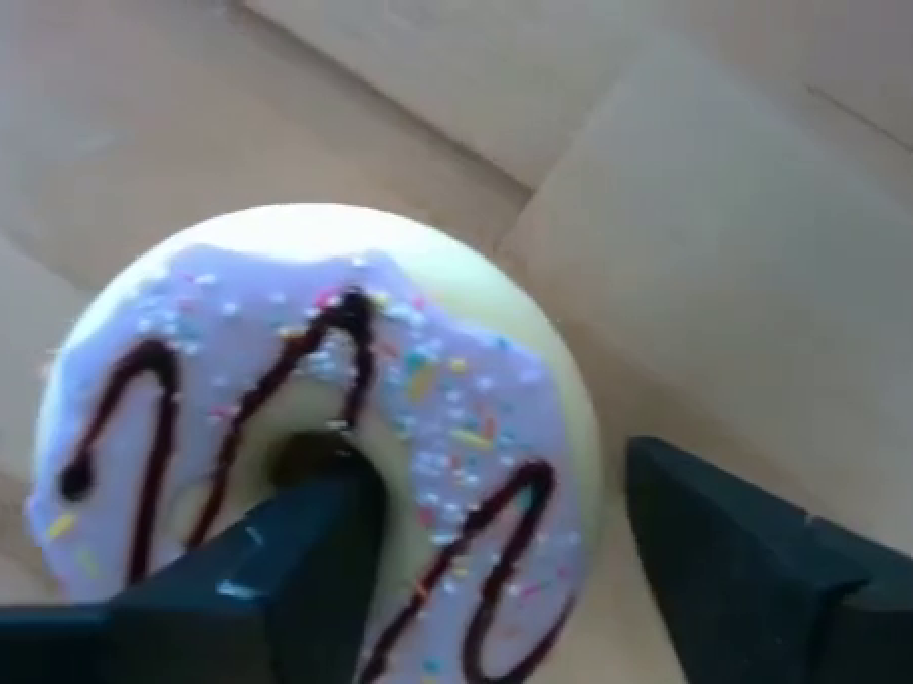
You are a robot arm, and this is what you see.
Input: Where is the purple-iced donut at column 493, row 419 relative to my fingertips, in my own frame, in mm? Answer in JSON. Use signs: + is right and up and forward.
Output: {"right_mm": -6, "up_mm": 19, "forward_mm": -19}
